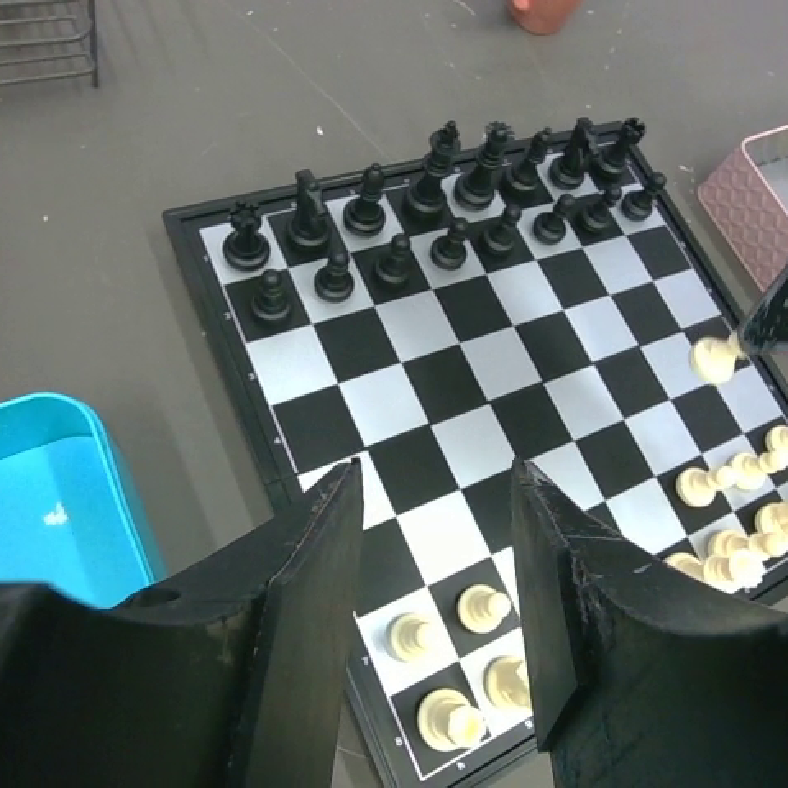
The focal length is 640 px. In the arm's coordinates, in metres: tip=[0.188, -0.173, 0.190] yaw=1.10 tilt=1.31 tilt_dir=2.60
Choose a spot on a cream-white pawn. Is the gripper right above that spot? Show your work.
Cream-white pawn: at (452, 726)
Going straight down, the gripper lands at: (342, 584)
Error right in the image: about 0.039 m
Error up in the image: about -0.060 m
Image right, in the arm's axes = (cos(yaw), sin(yaw)) = (cos(1.10), sin(1.10)) = (0.454, 0.891)
Image up, in the arm's axes = (-sin(yaw), cos(yaw)) = (-0.891, 0.454)
Move = error right * image right + error up * image up = 0.039 * (0.454, 0.891) + (-0.060) * (-0.891, 0.454) = (0.071, 0.008) m
Target = tip + move = (0.188, -0.173) + (0.071, 0.008) = (0.259, -0.165) m
Distance to move = sqrt(0.071^2 + 0.008^2) = 0.071 m
Lined up (within 0.02 m)? 0.071 >= 0.02, so no
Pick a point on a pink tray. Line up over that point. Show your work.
Pink tray: at (752, 214)
Going straight down, the gripper lands at: (342, 584)
Error right in the image: about 0.261 m
Error up in the image: about 0.252 m
Image right, in the arm's axes = (cos(yaw), sin(yaw)) = (cos(1.10), sin(1.10)) = (0.454, 0.891)
Image up, in the arm's axes = (-sin(yaw), cos(yaw)) = (-0.891, 0.454)
Move = error right * image right + error up * image up = 0.261 * (0.454, 0.891) + 0.252 * (-0.891, 0.454) = (-0.106, 0.347) m
Target = tip + move = (0.188, -0.173) + (-0.106, 0.347) = (0.082, 0.174) m
Distance to move = sqrt((-0.106)^2 + 0.347^2) = 0.363 m
Lined up before the move (within 0.02 m)? 0.363 >= 0.02, so no
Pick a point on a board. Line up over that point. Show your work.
Board: at (544, 353)
Going straight down, the gripper lands at: (342, 584)
Error right in the image: about 0.102 m
Error up in the image: about 0.126 m
Image right, in the arm's axes = (cos(yaw), sin(yaw)) = (cos(1.10), sin(1.10)) = (0.454, 0.891)
Image up, in the arm's axes = (-sin(yaw), cos(yaw)) = (-0.891, 0.454)
Move = error right * image right + error up * image up = 0.102 * (0.454, 0.891) + 0.126 * (-0.891, 0.454) = (-0.066, 0.148) m
Target = tip + move = (0.188, -0.173) + (-0.066, 0.148) = (0.122, -0.025) m
Distance to move = sqrt((-0.066)^2 + 0.148^2) = 0.162 m
Lined up before the move (within 0.02 m)? 0.162 >= 0.02, so no
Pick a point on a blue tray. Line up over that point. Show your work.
Blue tray: at (15, 491)
Going straight down, the gripper lands at: (342, 584)
Error right in the image: about -0.150 m
Error up in the image: about 0.032 m
Image right, in the arm's axes = (cos(yaw), sin(yaw)) = (cos(1.10), sin(1.10)) = (0.454, 0.891)
Image up, in the arm's axes = (-sin(yaw), cos(yaw)) = (-0.891, 0.454)
Move = error right * image right + error up * image up = -0.150 * (0.454, 0.891) + 0.032 * (-0.891, 0.454) = (-0.097, -0.119) m
Target = tip + move = (0.188, -0.173) + (-0.097, -0.119) = (0.091, -0.292) m
Distance to move = sqrt((-0.097)^2 + (-0.119)^2) = 0.154 m
Lined up before the move (within 0.02 m)? 0.154 >= 0.02, so no
